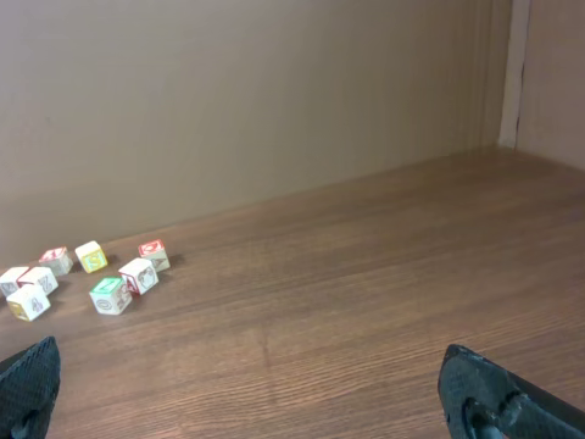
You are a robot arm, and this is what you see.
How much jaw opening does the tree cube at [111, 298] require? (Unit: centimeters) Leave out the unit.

3.9

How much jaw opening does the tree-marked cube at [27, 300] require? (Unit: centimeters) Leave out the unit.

4.1

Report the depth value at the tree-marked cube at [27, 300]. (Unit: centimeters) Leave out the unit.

46.2

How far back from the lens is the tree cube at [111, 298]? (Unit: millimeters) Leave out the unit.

430

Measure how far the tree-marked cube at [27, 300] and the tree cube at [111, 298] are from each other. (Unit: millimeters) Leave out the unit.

116

